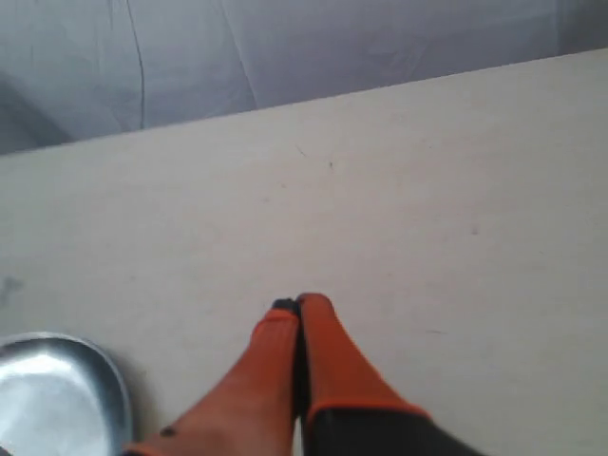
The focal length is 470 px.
Q: Work out how far the surface at column 510, row 172 is from the camera's viewpoint. No need to be exact.
A: 43 cm
Q: dist the surface at column 473, row 67 to the surface at column 597, row 134? No need to be exact.
A: 31 cm
Q: Work out how much farther the surface at column 553, row 24 lies from the camera than the surface at column 448, row 164 does. No need to be exact.
A: 20 cm
Q: how much further back is the surface at column 473, row 67 compared to the surface at column 480, row 291
No need to be exact.
A: 38 cm
Q: Is it the surface at column 597, row 134 or the surface at column 308, row 439 that's closer to the camera?
A: the surface at column 308, row 439
Q: Please determine how far apart the surface at column 553, row 24 and the surface at column 480, row 291 are. No need to be exact.
A: 51 cm
